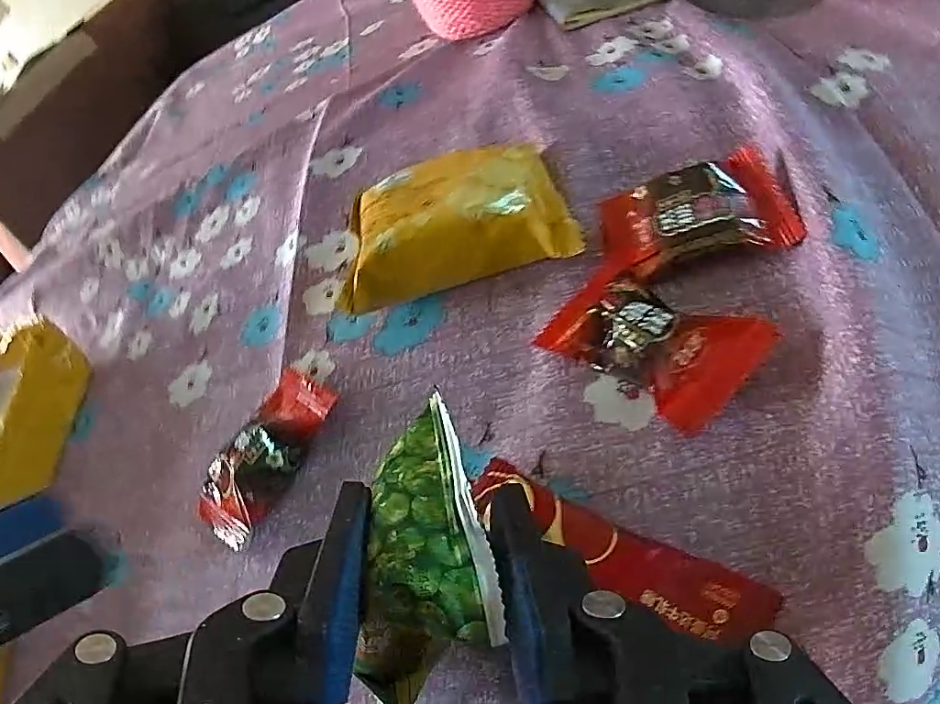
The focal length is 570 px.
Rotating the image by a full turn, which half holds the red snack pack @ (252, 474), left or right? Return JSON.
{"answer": "left"}
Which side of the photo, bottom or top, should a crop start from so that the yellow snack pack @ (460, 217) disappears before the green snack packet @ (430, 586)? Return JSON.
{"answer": "top"}
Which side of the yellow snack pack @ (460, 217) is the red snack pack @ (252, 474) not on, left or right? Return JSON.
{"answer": "right"}
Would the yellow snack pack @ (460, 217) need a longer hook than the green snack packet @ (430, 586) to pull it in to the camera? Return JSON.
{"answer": "yes"}
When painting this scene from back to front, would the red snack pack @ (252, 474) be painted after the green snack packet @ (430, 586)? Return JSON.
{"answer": "no"}
